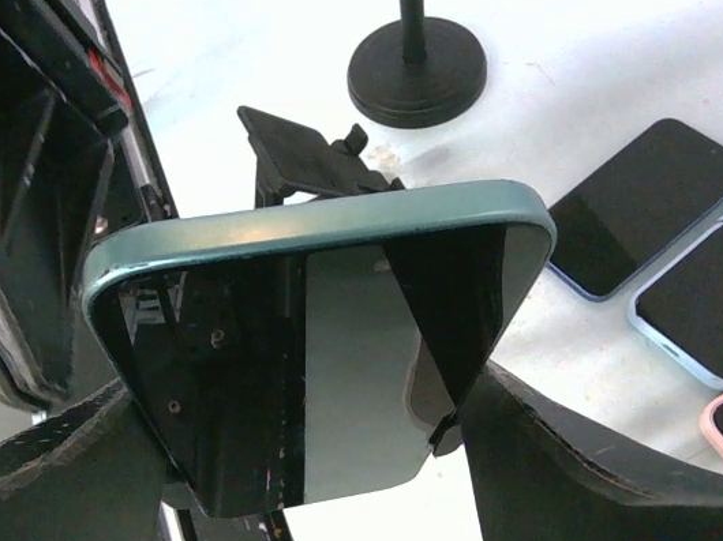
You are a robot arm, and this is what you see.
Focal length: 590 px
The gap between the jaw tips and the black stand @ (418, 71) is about 15.0 inches.
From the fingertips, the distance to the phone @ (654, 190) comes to 13.4 inches.
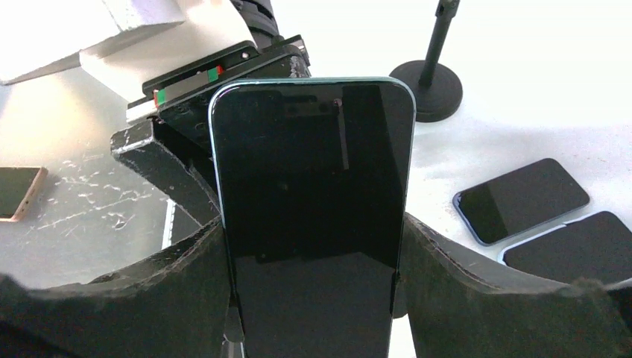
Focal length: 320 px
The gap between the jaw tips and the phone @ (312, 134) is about 2.1 inches.
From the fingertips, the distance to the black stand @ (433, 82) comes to 15.4 inches.
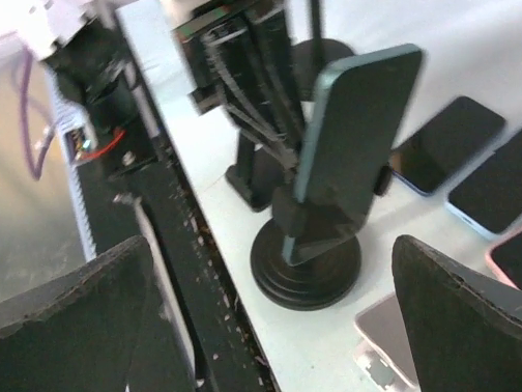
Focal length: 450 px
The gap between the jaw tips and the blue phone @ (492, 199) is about 15.7 inches.
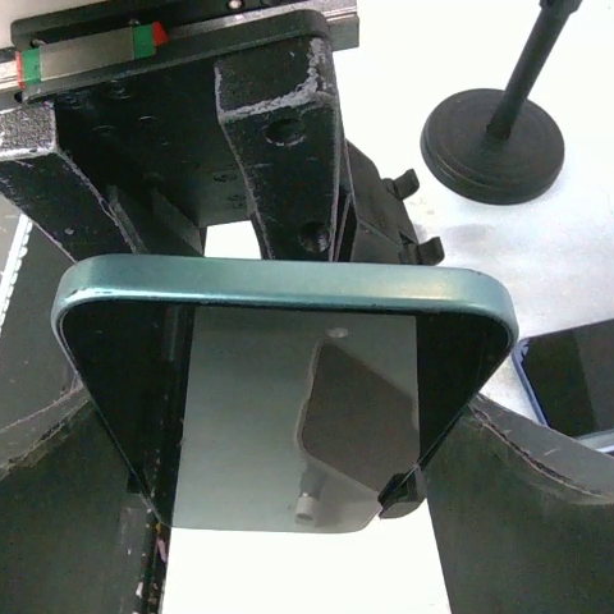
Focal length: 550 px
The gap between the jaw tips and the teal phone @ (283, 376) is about 2.2 inches.
